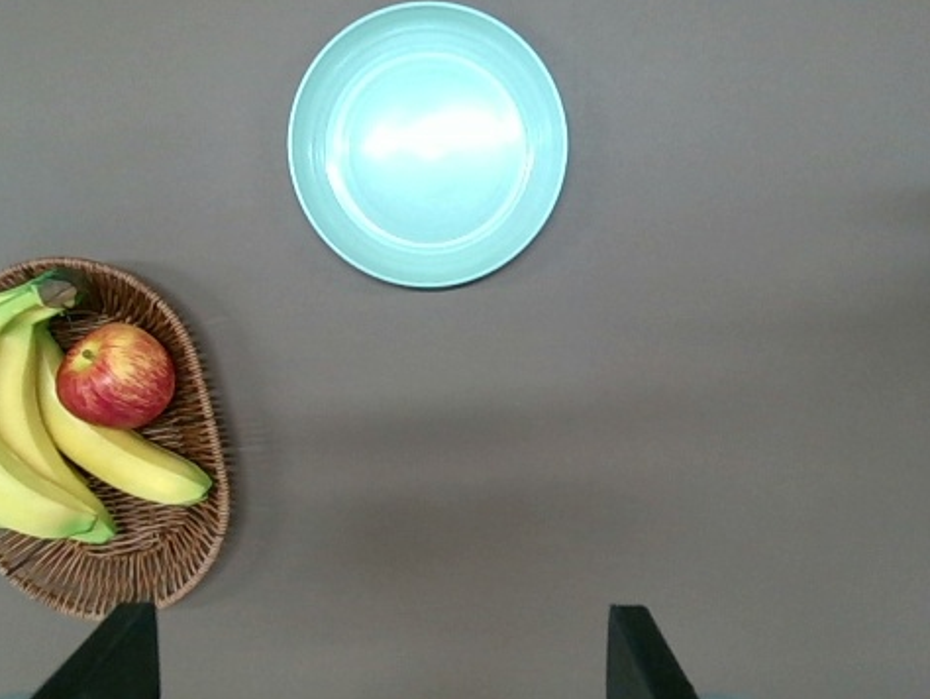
Query: how far left or right do the fingers have to go to be in line with the plate at <424, 122>
Report lengths in centimeters. Digits only. Count right as positive.
Result: 0.3
Query: How far does the arm still need to advance before the fingertips are even with the plate at <424, 122> in centimeters? Digits only.
Result: 40.4
Query: As seen by the hand camera, should the hand move up or down to line up on the plate at <424, 122>?
Result: up
